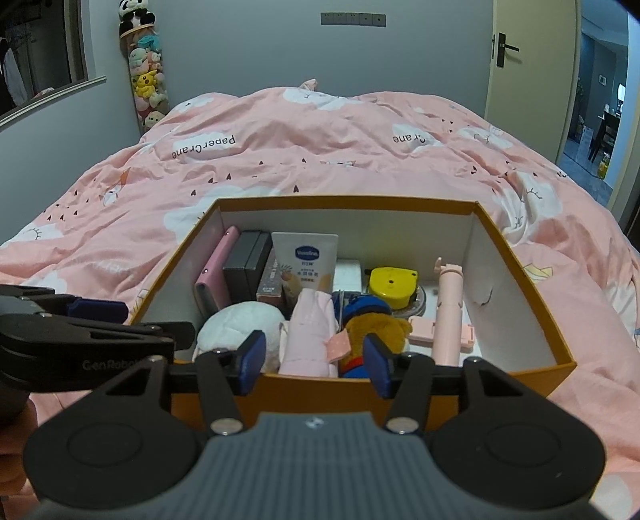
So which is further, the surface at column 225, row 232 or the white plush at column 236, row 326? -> the surface at column 225, row 232
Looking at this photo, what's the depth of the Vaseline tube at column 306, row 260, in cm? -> approx. 27.0 centimetres
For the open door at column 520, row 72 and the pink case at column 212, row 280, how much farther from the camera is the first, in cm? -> approx. 109.7 centimetres
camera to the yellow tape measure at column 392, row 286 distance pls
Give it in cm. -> approx. 31.8 centimetres
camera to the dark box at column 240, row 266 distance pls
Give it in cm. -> approx. 28.4 centimetres
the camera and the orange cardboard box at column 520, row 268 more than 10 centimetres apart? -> yes
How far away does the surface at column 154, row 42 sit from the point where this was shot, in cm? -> approx. 150.4 centimetres
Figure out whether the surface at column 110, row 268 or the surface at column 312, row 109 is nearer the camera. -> the surface at column 110, row 268
